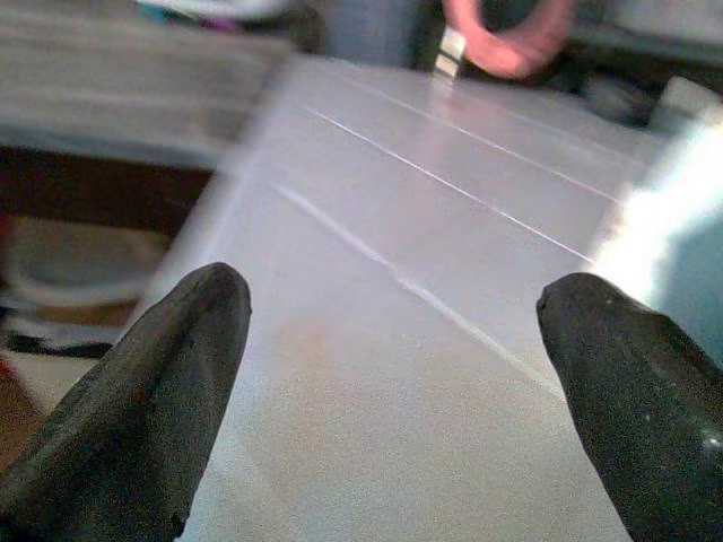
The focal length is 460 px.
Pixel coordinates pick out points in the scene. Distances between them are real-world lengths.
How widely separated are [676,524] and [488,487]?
0.222 feet

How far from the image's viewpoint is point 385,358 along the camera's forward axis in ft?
0.523

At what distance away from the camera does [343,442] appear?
0.430ft

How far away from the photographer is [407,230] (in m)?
0.231

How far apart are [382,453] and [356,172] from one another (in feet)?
0.604

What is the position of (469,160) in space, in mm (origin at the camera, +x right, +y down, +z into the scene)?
(76, -74, 319)

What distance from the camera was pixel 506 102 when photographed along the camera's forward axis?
452 mm

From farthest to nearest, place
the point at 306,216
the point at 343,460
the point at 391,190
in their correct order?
1. the point at 391,190
2. the point at 306,216
3. the point at 343,460

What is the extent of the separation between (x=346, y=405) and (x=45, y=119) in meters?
0.271

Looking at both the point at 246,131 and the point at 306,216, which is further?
the point at 246,131

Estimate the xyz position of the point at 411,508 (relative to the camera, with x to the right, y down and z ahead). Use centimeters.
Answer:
(1.3, 6.4, 11.8)

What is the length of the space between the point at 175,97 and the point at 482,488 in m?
0.323

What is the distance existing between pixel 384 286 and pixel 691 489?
0.455ft

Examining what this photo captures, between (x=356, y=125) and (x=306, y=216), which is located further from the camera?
(x=356, y=125)

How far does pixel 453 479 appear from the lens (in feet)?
0.414

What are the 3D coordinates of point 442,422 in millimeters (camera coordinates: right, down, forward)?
(25, 49, 141)

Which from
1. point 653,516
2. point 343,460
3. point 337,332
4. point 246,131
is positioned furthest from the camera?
point 246,131

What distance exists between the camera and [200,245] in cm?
19.8

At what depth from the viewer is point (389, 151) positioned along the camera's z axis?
309 mm

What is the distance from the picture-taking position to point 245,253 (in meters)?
0.198

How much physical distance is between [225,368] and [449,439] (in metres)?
0.080

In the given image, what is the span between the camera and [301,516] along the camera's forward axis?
0.369 ft

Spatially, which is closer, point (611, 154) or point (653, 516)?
point (653, 516)
